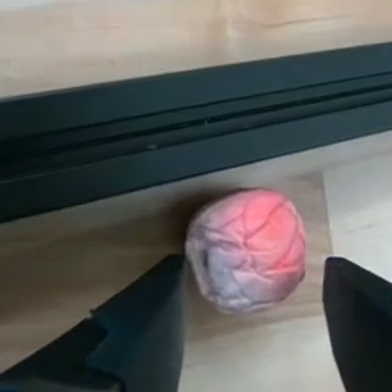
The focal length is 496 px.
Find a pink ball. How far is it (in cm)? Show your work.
Pixel: (249, 251)
Edges: (194, 272), (305, 228)
Size in the image = √((305 - 194)² + (272 - 228)²) = 119 px
Actual size ≈ 2.6 cm
Depth = focal length · actual size / size in the image = 496 · 2.6 / 119 = 10.8 cm
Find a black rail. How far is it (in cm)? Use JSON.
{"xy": [179, 112], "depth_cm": 9.2}
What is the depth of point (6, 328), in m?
0.100
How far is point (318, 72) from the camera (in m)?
0.102
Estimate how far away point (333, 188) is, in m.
0.129
